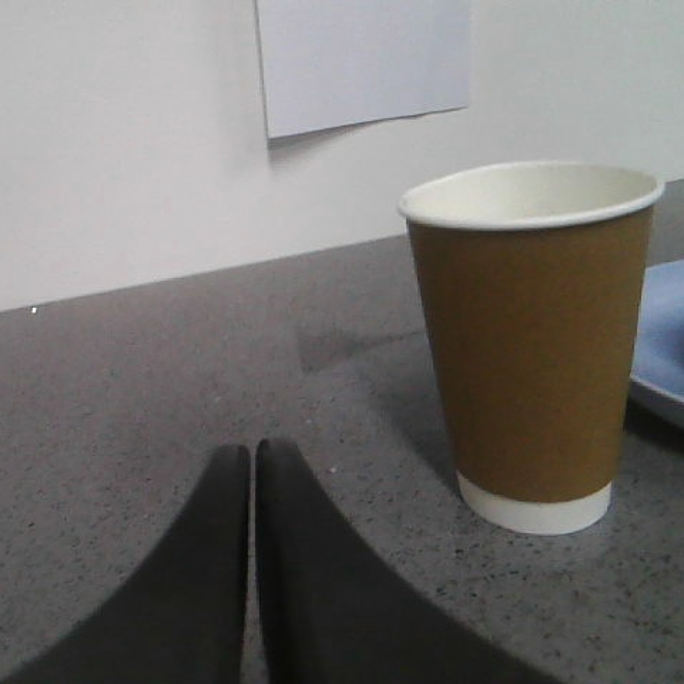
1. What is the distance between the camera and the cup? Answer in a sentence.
The cup sits 23.5 centimeters from the camera.
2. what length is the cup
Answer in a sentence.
At full length, the cup measures close to 14.6 centimeters.
